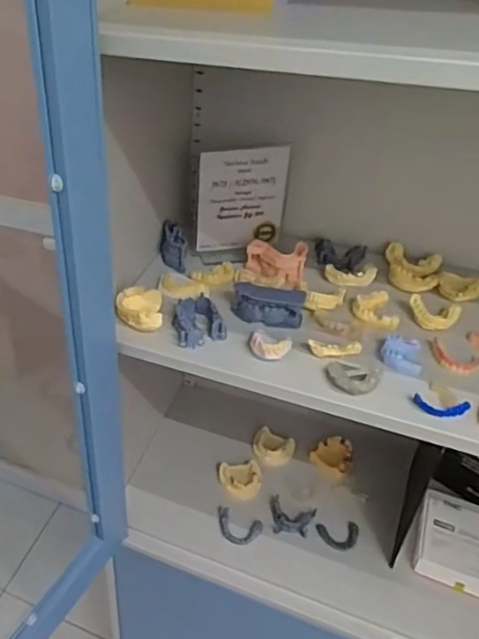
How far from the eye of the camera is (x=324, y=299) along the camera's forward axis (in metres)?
0.803

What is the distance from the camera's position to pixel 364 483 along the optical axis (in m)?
1.076

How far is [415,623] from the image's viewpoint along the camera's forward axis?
0.937 metres

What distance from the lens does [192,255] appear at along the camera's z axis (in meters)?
0.904

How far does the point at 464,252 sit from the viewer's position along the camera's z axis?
908 mm

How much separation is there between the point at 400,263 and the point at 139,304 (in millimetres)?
380

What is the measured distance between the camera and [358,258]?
3.059 feet

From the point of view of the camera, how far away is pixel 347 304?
820 millimetres

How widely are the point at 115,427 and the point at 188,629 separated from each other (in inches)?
29.97

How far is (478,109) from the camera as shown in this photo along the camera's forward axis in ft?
2.634

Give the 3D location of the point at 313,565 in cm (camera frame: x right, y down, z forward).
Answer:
(10.5, 38.6, 97.6)

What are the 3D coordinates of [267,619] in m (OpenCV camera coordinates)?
(0.046, 0.646, 1.322)

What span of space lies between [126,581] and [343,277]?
2.957 ft

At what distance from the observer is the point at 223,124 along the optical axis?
2.948ft

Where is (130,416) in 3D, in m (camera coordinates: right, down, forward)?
(-0.223, 0.189, 1.151)

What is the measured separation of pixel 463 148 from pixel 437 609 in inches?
25.92
